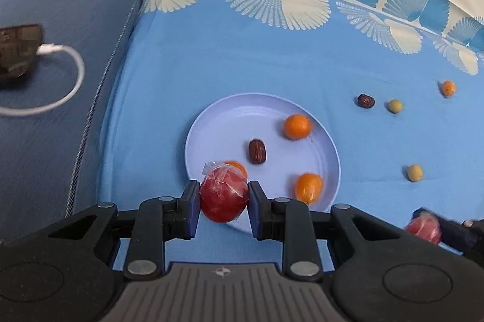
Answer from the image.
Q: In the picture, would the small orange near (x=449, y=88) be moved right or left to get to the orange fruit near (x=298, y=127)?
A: left
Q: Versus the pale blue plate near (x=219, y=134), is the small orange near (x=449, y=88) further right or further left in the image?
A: right
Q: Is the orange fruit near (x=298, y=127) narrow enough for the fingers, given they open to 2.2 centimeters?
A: no
